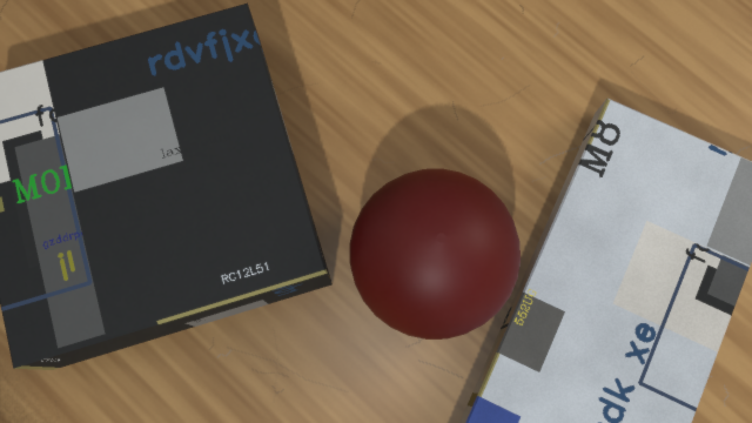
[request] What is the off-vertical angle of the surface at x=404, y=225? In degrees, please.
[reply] 67
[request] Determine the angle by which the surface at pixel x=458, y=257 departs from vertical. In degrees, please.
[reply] 74
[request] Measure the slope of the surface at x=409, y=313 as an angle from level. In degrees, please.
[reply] 56
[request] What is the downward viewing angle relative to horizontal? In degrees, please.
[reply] 77
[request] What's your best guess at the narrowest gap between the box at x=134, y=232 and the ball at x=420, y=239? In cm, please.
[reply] 0.9
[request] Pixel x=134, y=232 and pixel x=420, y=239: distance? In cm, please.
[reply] 11.3
